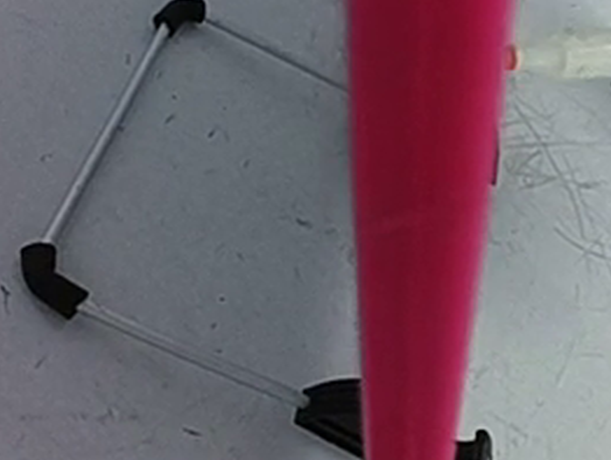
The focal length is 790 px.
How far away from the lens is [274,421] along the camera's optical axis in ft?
0.888

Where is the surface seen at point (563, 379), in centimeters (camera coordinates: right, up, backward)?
(12.0, -7.3, -35.9)

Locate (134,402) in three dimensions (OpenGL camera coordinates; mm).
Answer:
(-55, -55, -247)

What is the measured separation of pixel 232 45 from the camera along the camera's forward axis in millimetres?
349

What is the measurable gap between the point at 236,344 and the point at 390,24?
0.249 meters

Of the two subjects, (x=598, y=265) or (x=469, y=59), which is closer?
(x=469, y=59)

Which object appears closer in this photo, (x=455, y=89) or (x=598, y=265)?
(x=455, y=89)

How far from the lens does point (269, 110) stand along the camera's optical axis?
1.126 feet

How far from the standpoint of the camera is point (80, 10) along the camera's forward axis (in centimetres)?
31.1

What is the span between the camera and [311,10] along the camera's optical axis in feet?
1.296

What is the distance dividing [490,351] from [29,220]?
20.2 cm

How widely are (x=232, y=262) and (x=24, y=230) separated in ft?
0.257

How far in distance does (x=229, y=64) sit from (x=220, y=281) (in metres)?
0.107

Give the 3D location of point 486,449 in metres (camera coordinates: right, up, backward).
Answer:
(0.071, -0.090, -0.308)

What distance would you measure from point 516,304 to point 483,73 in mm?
344

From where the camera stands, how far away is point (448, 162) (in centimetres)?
4.1

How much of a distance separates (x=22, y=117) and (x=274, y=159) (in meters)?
0.107

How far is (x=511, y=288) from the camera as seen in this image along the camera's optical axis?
14.65 inches

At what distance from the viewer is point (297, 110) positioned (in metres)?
0.354

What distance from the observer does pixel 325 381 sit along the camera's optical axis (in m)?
0.290
